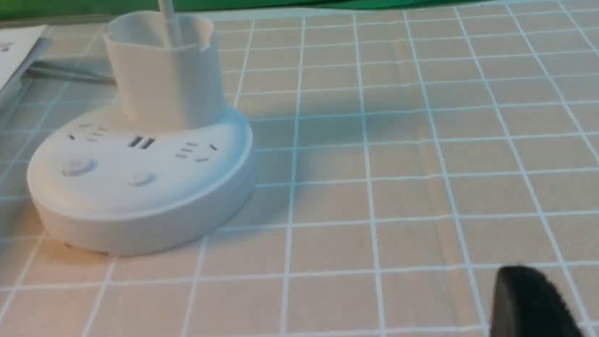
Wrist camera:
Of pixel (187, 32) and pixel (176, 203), pixel (176, 203) is lower.
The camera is 25.1 cm above the table.
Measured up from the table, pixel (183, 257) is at 0.0 cm.
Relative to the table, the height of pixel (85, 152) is 3.1 cm.
